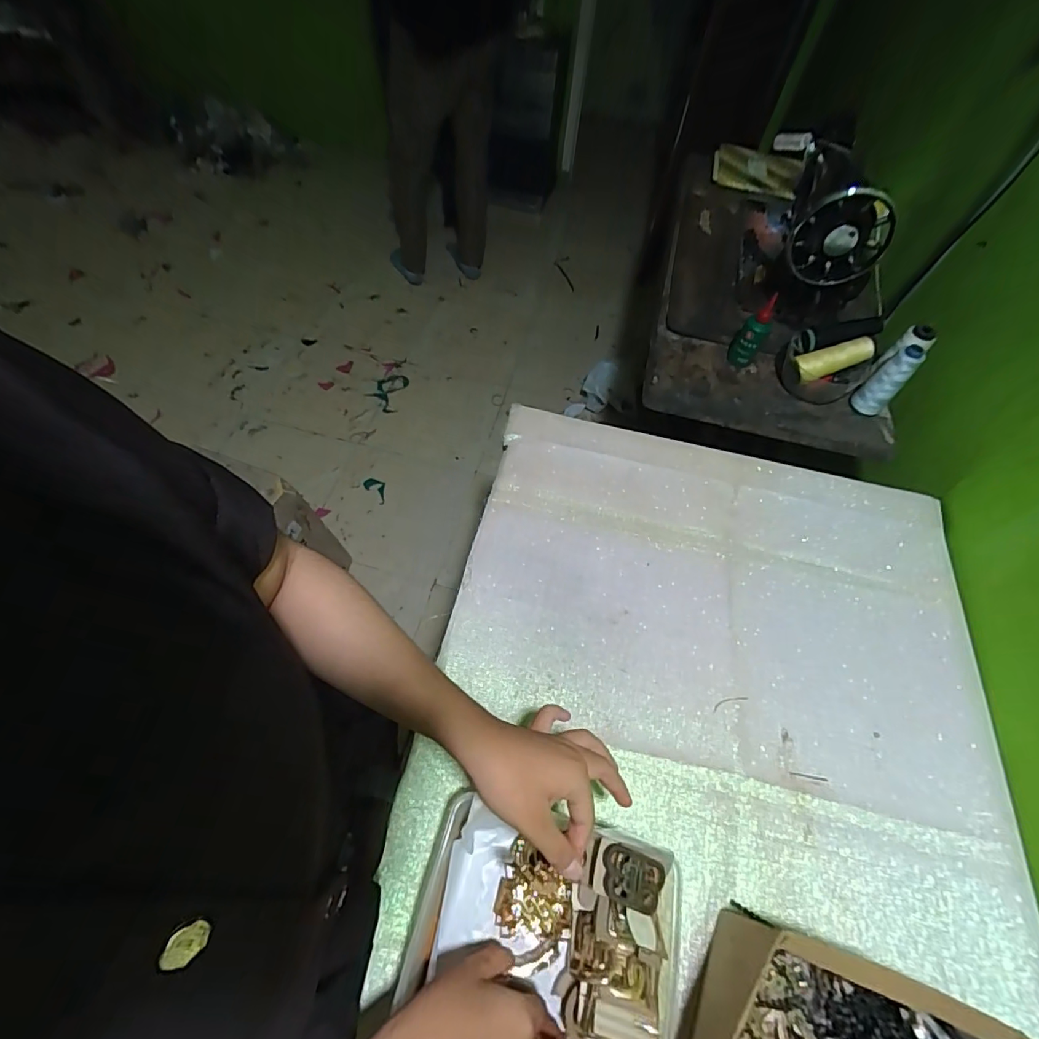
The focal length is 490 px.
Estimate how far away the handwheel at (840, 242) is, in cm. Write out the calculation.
Edge pixels: (787, 235), (893, 234)
Real size ≈ 15.5 cm
Size in the image = √((893 − 787)² + (235 − 234)²) = 106 px
Distance from the camera = focal length × real size ÷ size in the image = 490 × 15.5 ÷ 106 = 71.7 cm
